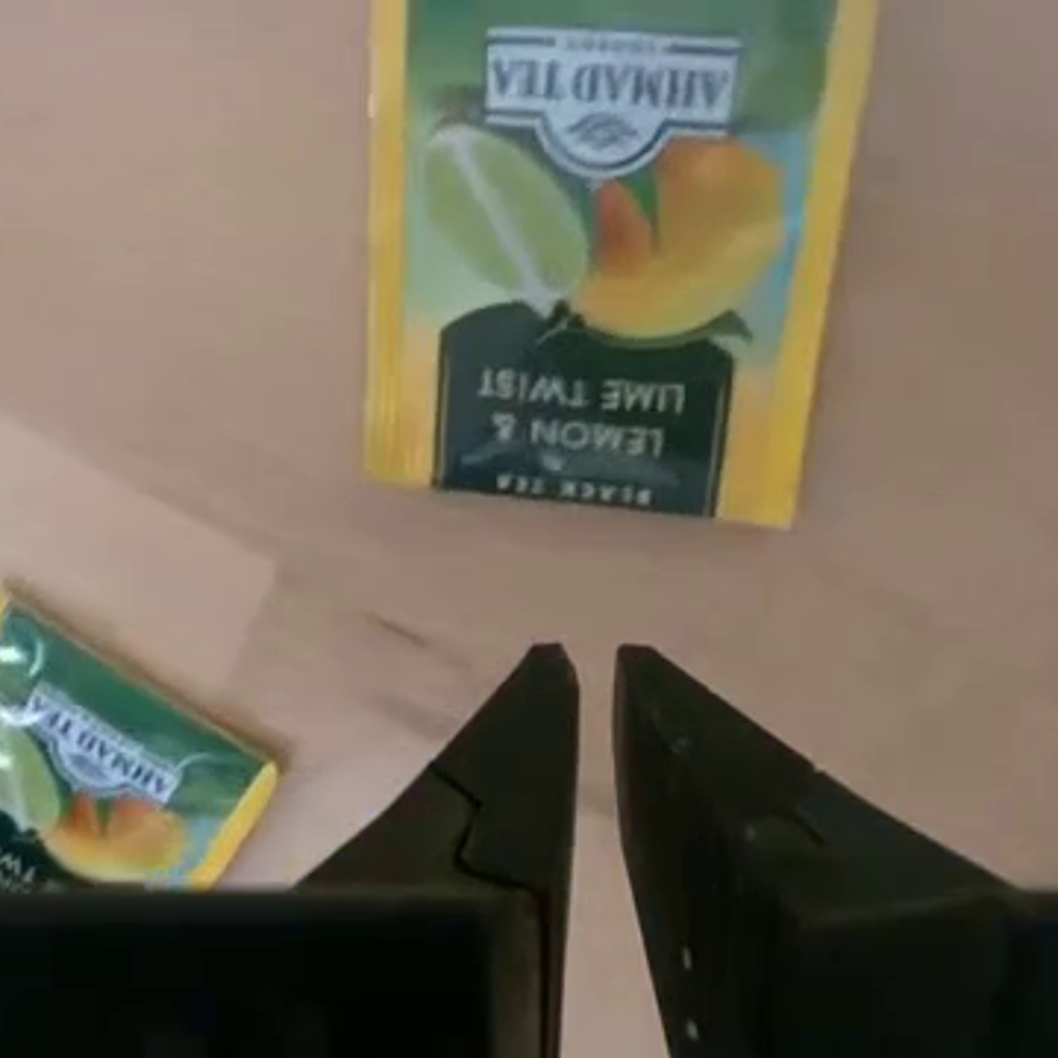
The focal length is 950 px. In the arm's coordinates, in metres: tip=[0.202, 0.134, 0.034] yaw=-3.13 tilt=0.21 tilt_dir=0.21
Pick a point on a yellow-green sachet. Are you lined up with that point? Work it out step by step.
Yellow-green sachet: at (606, 251)
Where the gripper would land: (640, 524)
Gap right in the picture: about -0.008 m
Gap up in the picture: about 0.042 m
Picture right, in the arm's axes = (cos(yaw), sin(yaw)) = (cos(-3.13), sin(-3.13)) = (-1.000, -0.012)
Picture up, in the arm's axes = (-sin(yaw), cos(yaw)) = (0.012, -1.000)
Move = gap right * picture right + gap up * picture up = -0.008 * (-1.000, -0.012) + 0.042 * (0.012, -1.000) = (0.009, -0.042) m
New position = tip + move = (0.202, 0.134) + (0.009, -0.042) = (0.211, 0.092) m
Distance to move = sqrt(0.009^2 + (-0.042)^2) = 0.043 m
Lined up (within 0.02 m)? 0.043 >= 0.02, so no
